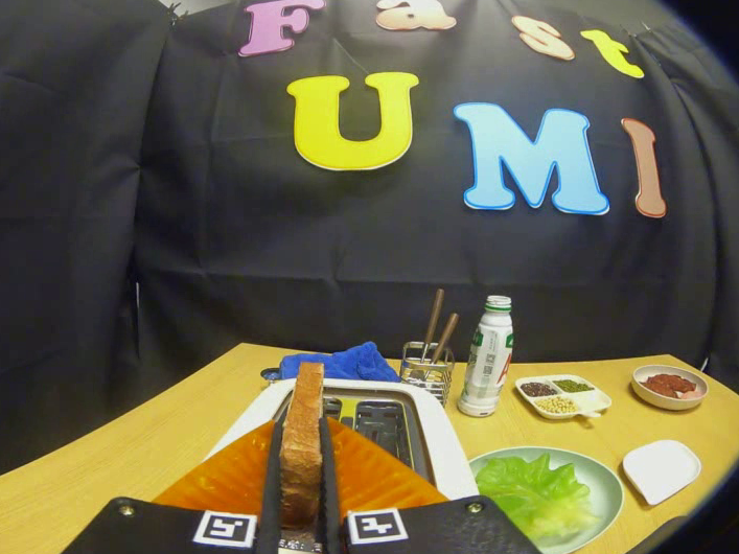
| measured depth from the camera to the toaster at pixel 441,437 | 6.0 inches |
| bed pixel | bed not found |
